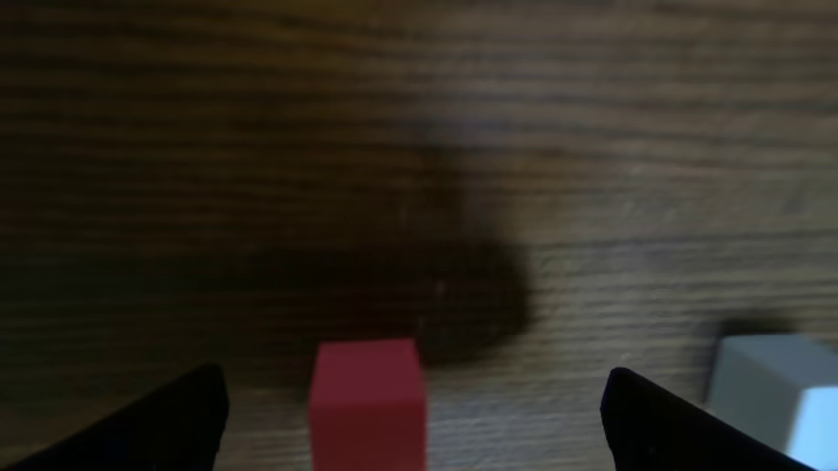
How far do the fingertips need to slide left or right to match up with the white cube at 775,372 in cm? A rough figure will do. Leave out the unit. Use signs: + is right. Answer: 10
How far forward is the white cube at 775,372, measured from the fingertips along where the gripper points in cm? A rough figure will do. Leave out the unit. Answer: 2
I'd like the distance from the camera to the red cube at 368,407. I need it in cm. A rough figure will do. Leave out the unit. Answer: 9
